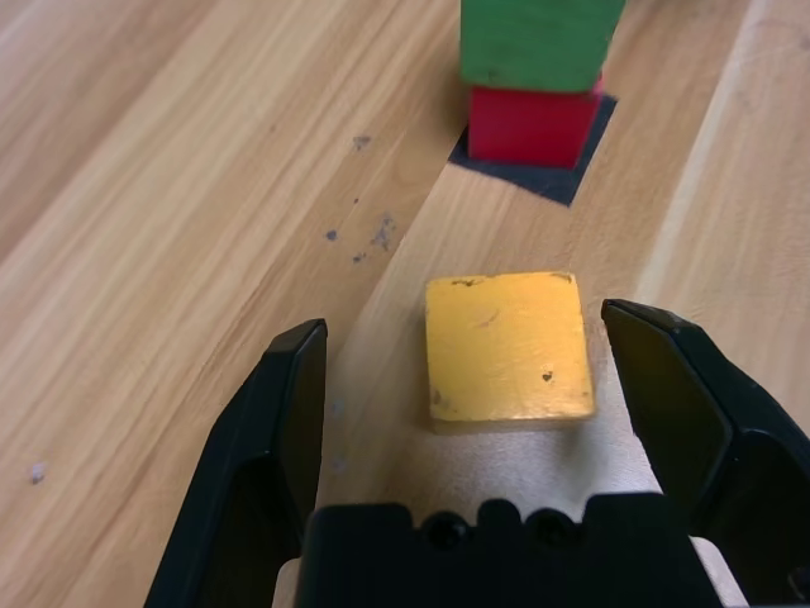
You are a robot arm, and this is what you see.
Q: Jaw opening for the yellow block at x=509, y=346?
A: 40 millimeters.
